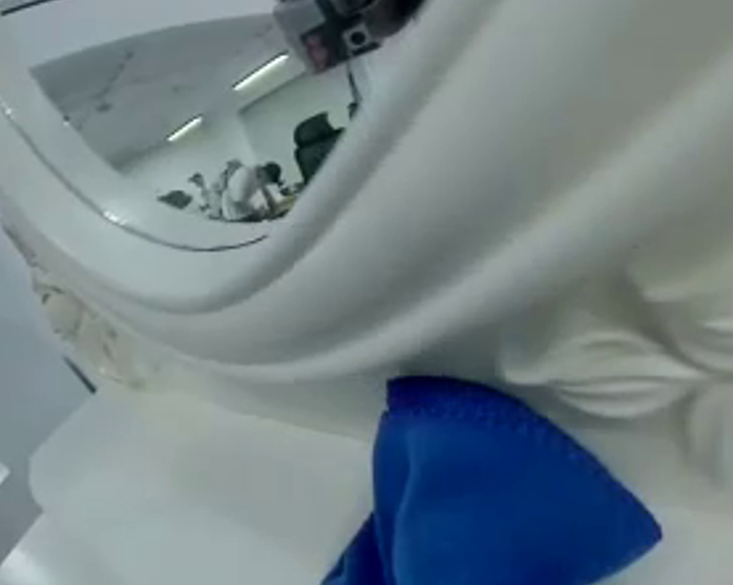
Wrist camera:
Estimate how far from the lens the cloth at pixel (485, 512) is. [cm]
8.1 centimeters
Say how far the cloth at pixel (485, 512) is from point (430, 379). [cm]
4.8 centimeters
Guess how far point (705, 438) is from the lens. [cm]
7.3 centimeters
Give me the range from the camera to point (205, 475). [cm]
20.9 centimeters
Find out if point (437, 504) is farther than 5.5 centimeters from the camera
yes
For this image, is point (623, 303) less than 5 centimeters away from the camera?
no
